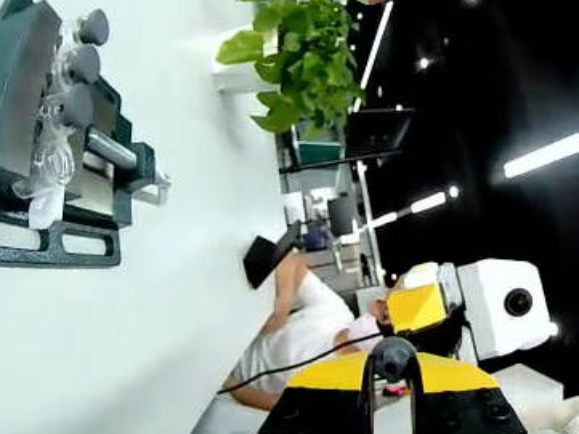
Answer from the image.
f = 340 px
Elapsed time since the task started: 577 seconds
Q1. So how far away from us is the small dark rubber stopper @ [393, 357] in this picture? Reply in plain English.
A1. The small dark rubber stopper @ [393, 357] sits about 11.2 centimeters away.

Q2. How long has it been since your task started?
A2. 577 seconds

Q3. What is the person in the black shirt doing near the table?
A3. The person near the table is wearing a white shirt, not a black one.

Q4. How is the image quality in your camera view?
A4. The image is somewhat soft and blurry, with a bright white table against a dark ceiling.

Q5. Depth reading at pixel [546, 200]? Reply in plain English.
A5. 255.3 centimeters or so.

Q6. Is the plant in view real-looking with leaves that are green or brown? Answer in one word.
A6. Green

